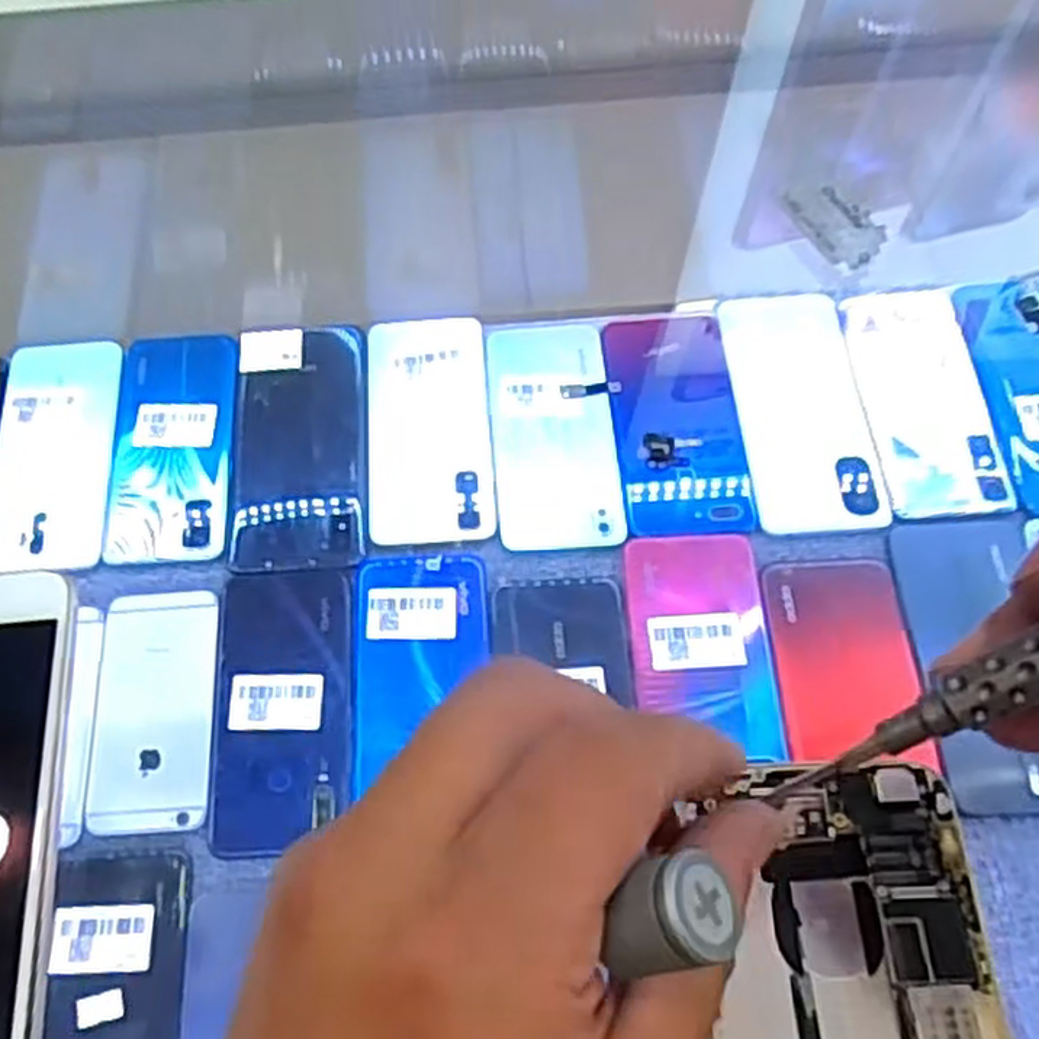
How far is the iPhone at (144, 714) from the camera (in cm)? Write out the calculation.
Opposite edges: (159, 593), (145, 834)
Physical span across the line of sight ≈ 13.5 cm
Apparent span = √((159 − 145)² + (834 − 593)²) = 241 px
Focal length ≈ 990 px
Distance from the camera = focal length × physical span ÷ apparent span = 990 × 13.5 ÷ 241 = 55.5 cm
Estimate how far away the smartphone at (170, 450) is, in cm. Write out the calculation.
Opposite edges: (178, 337), (162, 562)
Physical span across the line of sight ≈ 14.3 cm
Apparent span = √((178 − 162)² + (562 − 337)²) = 226 px
Distance from the camera = focal length × physical span ÷ apparent span = 990 × 14.3 ÷ 226 = 62.6 cm
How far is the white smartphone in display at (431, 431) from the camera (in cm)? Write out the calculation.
Opposite edges: (427, 319), (433, 545)
Physical span across the line of sight ≈ 14.2 cm
Apparent span = √((433 − 427)² + (545 − 319)²) = 226 px
Distance from the camera = focal length × physical span ÷ apparent span = 990 × 14.2 ÷ 226 = 62.2 cm
